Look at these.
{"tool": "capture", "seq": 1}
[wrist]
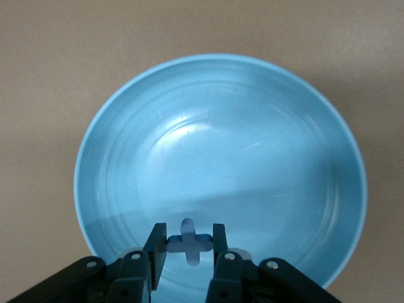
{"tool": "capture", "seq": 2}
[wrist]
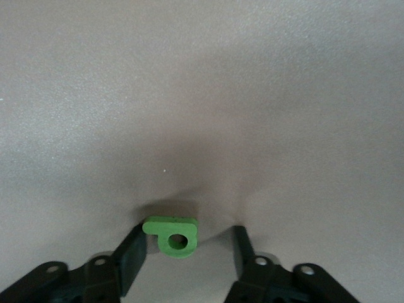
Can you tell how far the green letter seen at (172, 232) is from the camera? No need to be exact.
Around 142 millimetres.
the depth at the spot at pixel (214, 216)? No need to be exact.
It's 148 millimetres away.
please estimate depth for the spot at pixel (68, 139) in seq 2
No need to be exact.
Somewhere near 137 millimetres.
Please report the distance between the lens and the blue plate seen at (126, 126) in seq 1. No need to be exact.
176 millimetres or so.
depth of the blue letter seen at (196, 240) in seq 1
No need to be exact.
152 millimetres or so.
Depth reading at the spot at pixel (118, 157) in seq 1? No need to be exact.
Its depth is about 184 millimetres.
